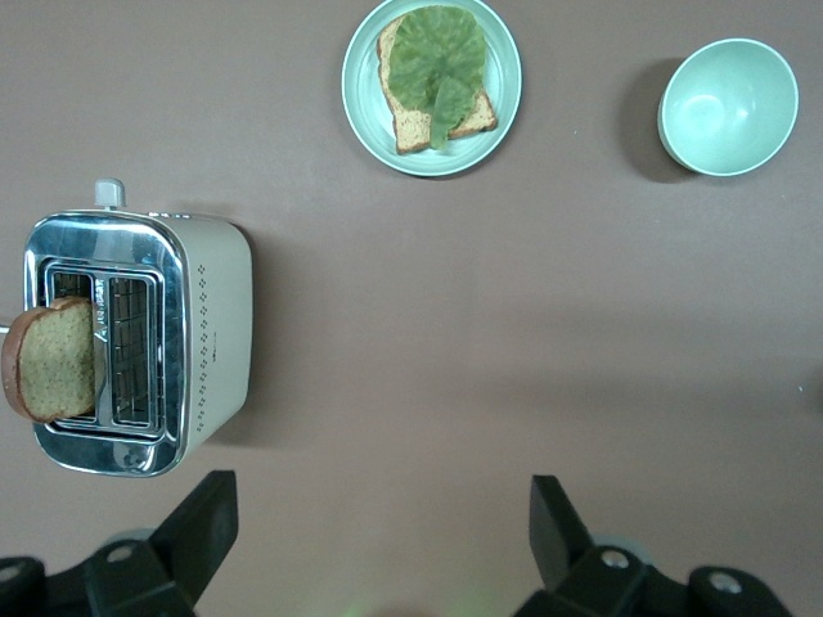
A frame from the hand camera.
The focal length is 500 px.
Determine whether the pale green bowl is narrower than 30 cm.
yep

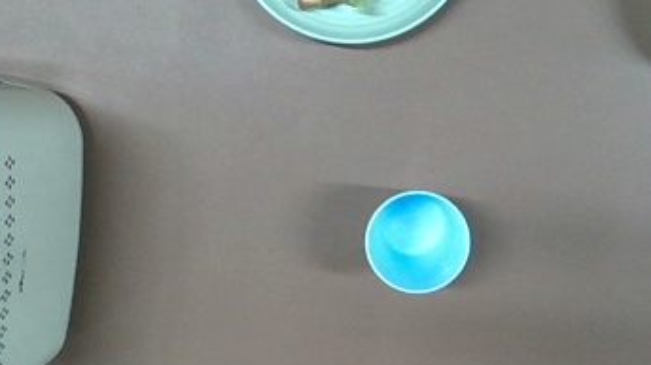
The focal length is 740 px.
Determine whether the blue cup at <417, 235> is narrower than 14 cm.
yep

